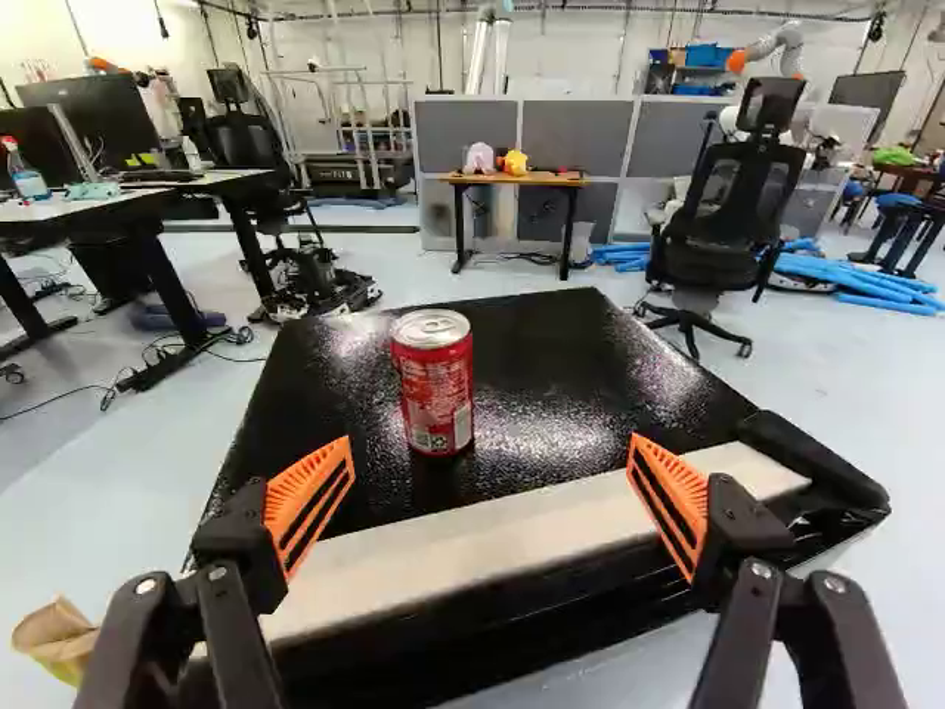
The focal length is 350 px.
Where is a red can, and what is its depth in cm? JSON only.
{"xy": [433, 387], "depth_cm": 24.9}
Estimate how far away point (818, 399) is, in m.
1.625
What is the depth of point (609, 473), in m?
0.268
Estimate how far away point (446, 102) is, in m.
2.629
